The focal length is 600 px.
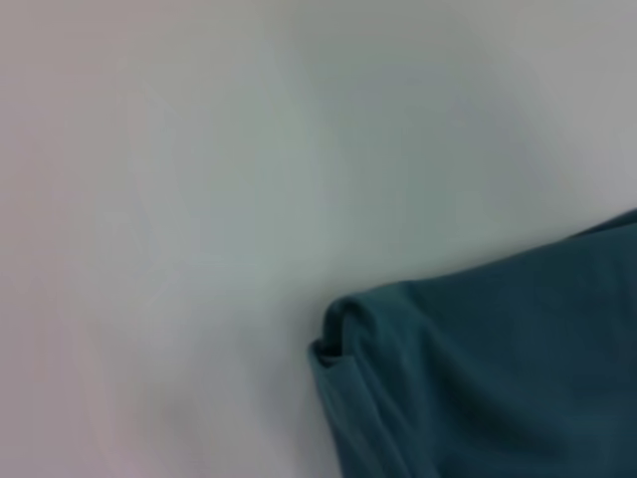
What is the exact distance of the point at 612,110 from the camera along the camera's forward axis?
1.123 feet

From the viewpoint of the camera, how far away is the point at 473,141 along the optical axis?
0.314 m

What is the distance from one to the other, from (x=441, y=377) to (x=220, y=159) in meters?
0.137

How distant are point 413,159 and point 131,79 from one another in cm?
14.1

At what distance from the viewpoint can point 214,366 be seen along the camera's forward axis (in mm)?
241

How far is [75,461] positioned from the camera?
21.7 cm

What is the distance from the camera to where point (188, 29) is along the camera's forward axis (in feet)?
1.015

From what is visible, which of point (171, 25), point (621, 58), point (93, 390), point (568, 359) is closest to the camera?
point (93, 390)

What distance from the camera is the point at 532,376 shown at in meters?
0.257

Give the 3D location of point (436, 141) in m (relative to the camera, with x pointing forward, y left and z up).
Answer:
(0.309, -0.063, 0.052)

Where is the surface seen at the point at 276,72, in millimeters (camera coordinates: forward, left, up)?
(309, 18, 87)

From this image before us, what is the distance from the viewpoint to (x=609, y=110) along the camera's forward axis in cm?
34.2

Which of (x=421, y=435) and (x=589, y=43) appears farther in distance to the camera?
(x=589, y=43)

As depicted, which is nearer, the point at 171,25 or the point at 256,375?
the point at 256,375

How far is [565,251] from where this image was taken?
11.27 inches

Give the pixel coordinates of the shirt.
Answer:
(478, 378)

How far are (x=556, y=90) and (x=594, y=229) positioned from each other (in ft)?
0.285
